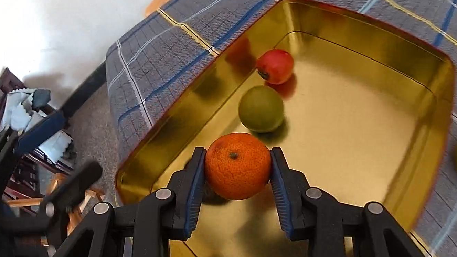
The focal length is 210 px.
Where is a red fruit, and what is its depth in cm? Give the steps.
Position in the image: (275, 65)
Opposite edges: (262, 78), (290, 54)
Apparent size = √((290 - 262)² + (78 - 54)²) = 37 px
Real size ≈ 3.3 cm
Distance from the camera = focal length · real size / apparent size = 210 · 3.3 / 37 = 18.7 cm
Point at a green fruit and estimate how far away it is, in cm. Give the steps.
Position in the image: (261, 108)
Opposite edges: (259, 85), (262, 133)
Apparent size = √((262 - 259)² + (133 - 85)²) = 48 px
Real size ≈ 3.6 cm
Distance from the camera = focal length · real size / apparent size = 210 · 3.6 / 48 = 15.8 cm
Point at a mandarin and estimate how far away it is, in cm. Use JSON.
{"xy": [237, 166], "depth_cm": 9.8}
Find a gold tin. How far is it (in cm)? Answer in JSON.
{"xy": [369, 127], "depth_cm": 14.5}
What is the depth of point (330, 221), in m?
0.058
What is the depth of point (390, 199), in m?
0.110
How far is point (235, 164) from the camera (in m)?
0.099
